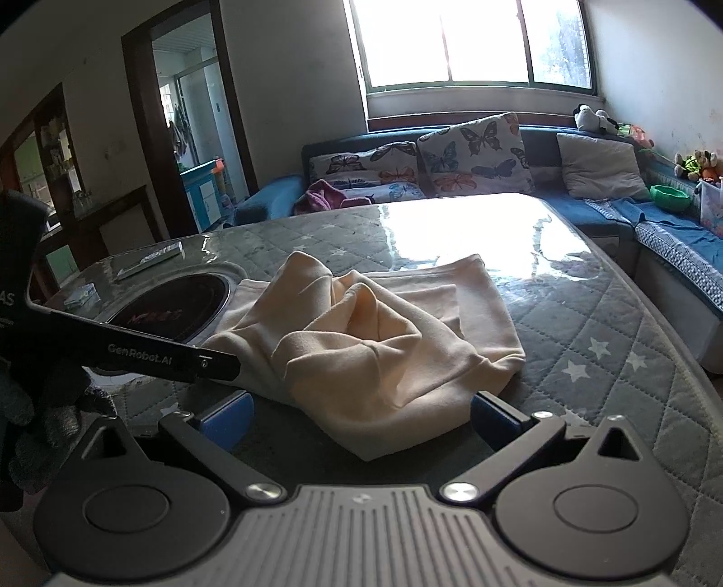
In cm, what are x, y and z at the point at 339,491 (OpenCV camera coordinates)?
(-0.4, 3.3, 5.7)

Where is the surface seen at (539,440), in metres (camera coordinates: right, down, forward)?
(0.045, 0.032, 0.072)

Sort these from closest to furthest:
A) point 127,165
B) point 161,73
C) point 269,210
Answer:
1. point 269,210
2. point 127,165
3. point 161,73

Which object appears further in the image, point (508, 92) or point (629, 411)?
point (508, 92)

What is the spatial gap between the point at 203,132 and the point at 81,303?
3884 mm

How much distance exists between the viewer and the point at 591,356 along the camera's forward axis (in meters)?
0.226

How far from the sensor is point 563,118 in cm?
183.1

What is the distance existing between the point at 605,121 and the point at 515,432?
2.427 metres

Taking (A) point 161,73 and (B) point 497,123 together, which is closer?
(B) point 497,123

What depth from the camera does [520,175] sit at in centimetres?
161.7

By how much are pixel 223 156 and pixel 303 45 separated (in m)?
2.503

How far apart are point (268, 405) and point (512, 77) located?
9.752ft

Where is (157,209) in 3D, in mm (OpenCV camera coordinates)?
(-1540, -782, 2123)

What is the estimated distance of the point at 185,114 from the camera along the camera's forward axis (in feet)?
10.065

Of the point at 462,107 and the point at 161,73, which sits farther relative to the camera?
the point at 161,73

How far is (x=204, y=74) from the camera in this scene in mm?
2958

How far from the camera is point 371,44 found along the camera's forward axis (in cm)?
202.9

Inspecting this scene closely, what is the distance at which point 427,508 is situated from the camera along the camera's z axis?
0.172 feet

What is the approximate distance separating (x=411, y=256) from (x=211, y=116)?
419.2cm

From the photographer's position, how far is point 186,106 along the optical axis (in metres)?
3.131

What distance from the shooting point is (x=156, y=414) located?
251 millimetres

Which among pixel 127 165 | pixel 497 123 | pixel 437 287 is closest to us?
pixel 437 287

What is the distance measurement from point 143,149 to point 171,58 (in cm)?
203.7
